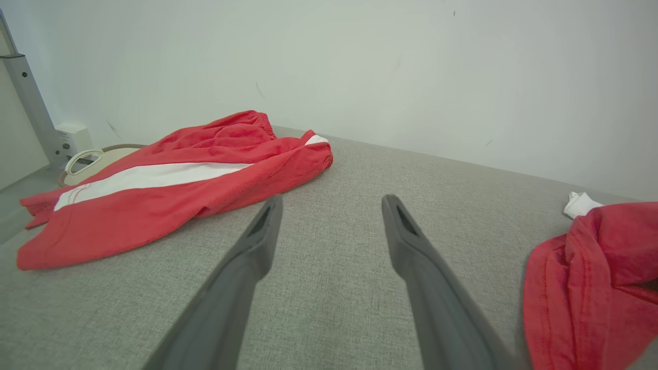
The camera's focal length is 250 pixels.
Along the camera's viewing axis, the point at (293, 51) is 550 mm out.
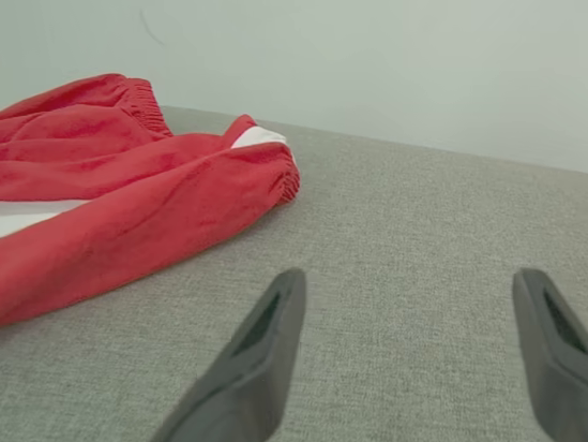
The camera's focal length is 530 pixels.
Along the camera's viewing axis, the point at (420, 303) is 234 mm out.
